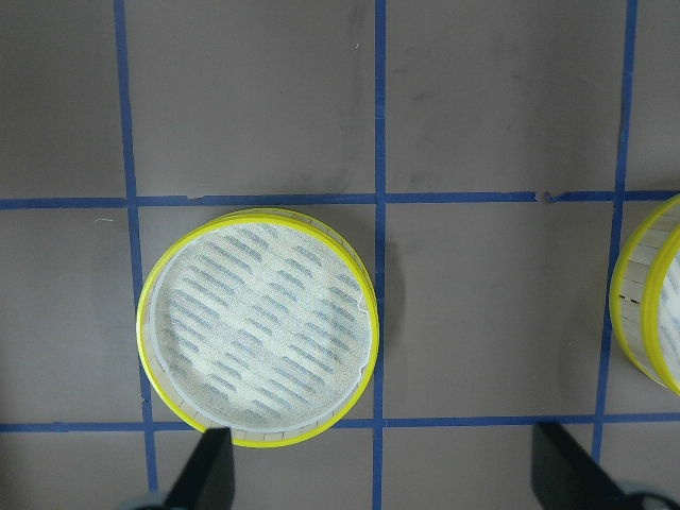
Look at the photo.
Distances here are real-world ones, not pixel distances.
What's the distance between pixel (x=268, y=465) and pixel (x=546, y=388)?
31cm
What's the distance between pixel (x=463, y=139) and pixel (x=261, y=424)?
34cm
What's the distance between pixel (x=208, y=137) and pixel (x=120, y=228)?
13cm
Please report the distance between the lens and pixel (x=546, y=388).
52cm
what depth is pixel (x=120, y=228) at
49cm
